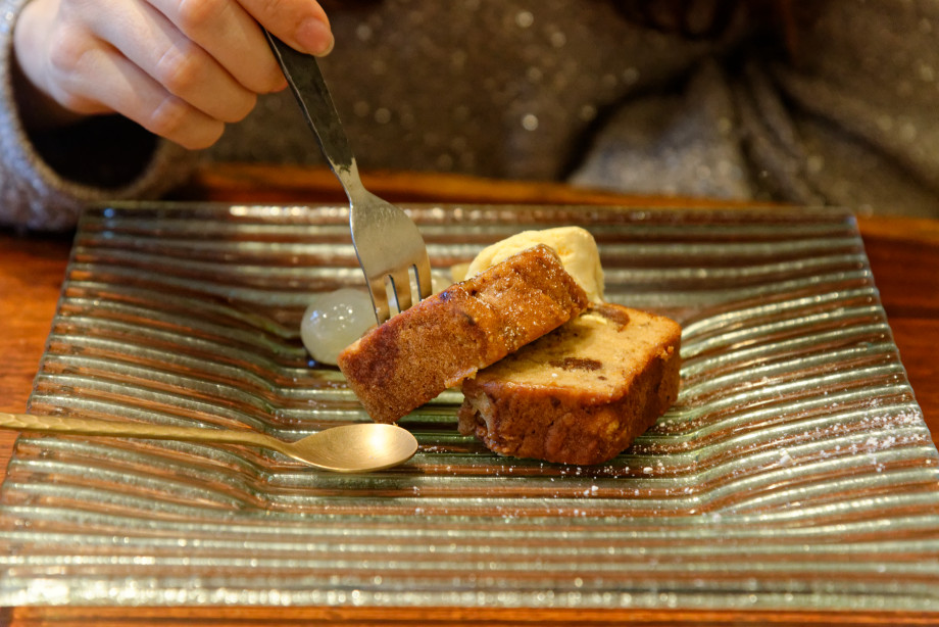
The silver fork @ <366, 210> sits 432 mm from the camera.
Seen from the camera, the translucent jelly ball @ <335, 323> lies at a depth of 449 mm.
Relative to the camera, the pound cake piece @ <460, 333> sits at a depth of 396 mm.
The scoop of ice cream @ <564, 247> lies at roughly 433 mm from the camera.
